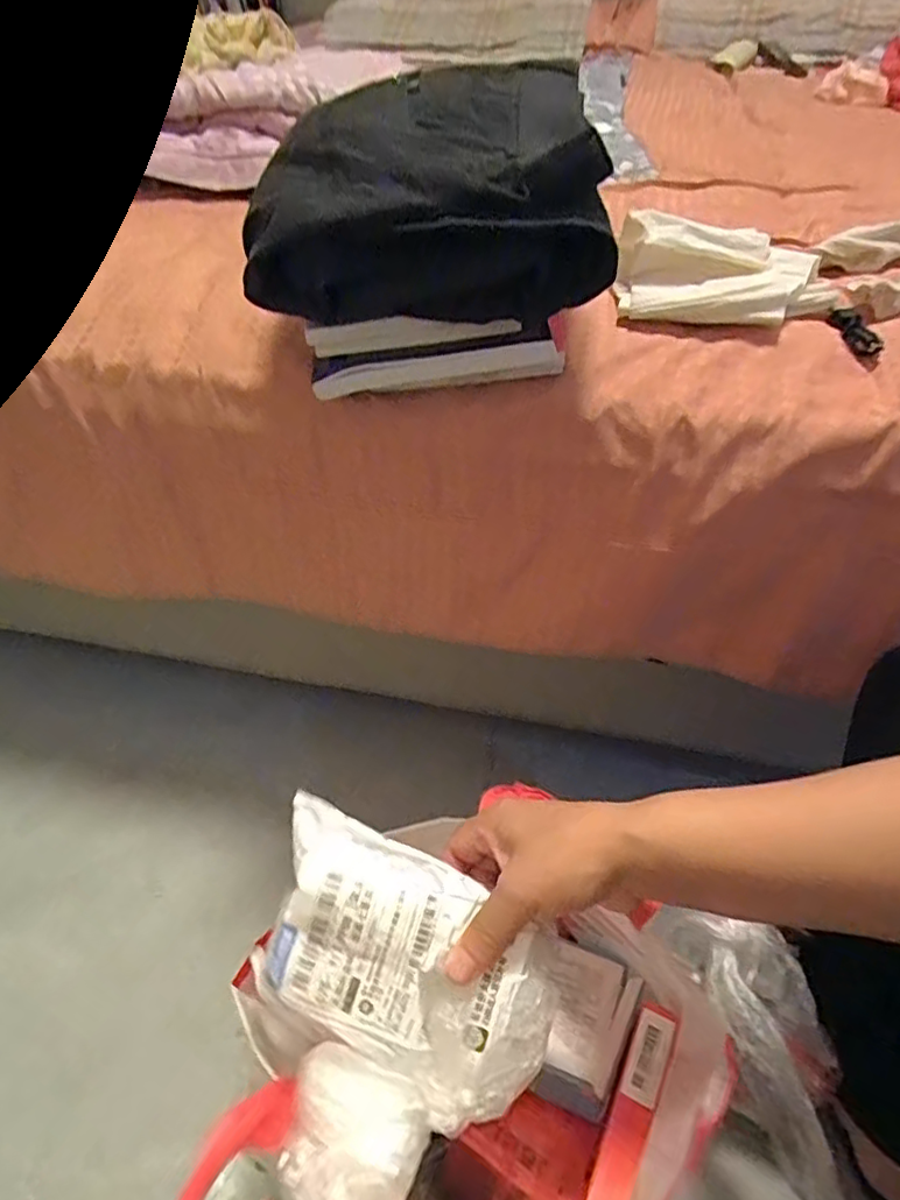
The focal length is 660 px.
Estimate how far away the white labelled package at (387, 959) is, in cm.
34.4
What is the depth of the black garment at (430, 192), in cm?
45.1
